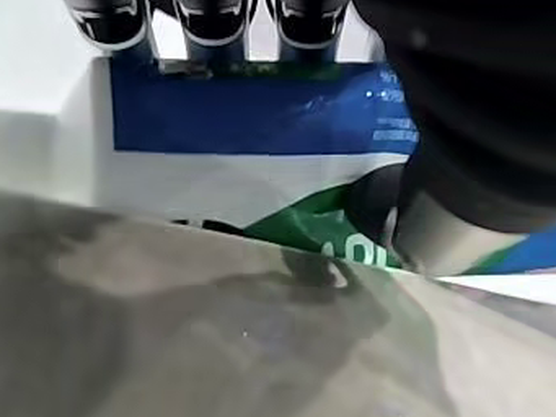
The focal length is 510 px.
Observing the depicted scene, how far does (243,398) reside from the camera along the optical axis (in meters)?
0.12

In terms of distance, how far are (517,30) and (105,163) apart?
10.2cm

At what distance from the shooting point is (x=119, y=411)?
84 mm

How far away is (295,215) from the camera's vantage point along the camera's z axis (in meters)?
0.13

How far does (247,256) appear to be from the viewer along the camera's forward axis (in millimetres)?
132

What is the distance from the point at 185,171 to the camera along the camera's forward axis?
12.6cm

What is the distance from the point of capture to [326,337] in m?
0.14

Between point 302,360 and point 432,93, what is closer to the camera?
point 432,93

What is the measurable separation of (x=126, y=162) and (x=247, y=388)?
0.204 ft

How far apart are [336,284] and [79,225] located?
70 millimetres

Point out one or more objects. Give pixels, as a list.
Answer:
- counter [72, 383]

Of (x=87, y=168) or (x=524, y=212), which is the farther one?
(x=87, y=168)

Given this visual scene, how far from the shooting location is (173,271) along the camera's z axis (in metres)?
0.12

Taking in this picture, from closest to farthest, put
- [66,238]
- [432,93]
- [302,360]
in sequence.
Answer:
[432,93] < [66,238] < [302,360]

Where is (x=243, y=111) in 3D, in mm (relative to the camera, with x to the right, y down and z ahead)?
(-9, -25, 130)

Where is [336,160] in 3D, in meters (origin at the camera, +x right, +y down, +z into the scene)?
(0.015, -0.012, 0.128)

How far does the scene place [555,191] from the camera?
6.3 cm
